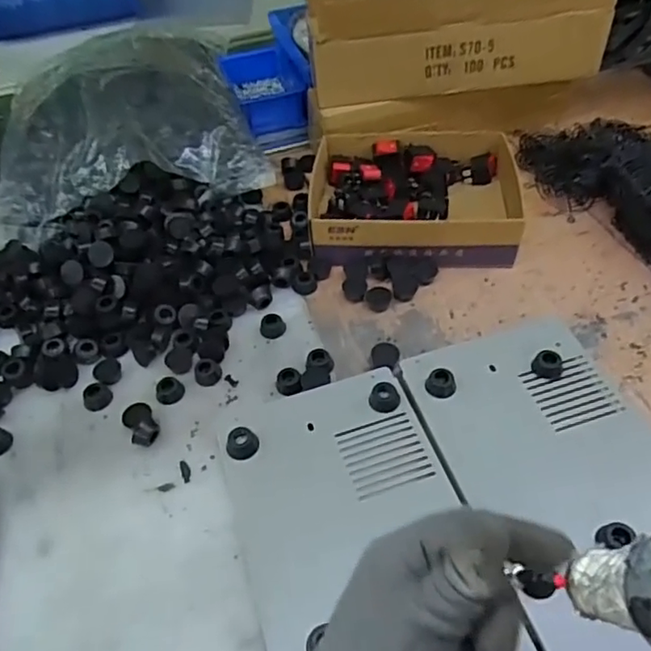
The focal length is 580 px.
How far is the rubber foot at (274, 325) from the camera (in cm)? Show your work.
Opposite edges: (259, 327), (286, 327)
Real size ~ 2.5 cm
Size in pixels = 286 - 259 = 27 px
Depth = focal length * real size / size in pixels = 580 * 2.5 / 27 = 53.7 cm
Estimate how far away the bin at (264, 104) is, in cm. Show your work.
Opposite edges: (249, 50), (288, 129)
Real size ~ 12.1 cm
Size in pixels = sqrt((288 - 249)**2 + (129 - 50)**2) = 88 px
Depth = focal length * real size / size in pixels = 580 * 12.1 / 88 = 79.8 cm
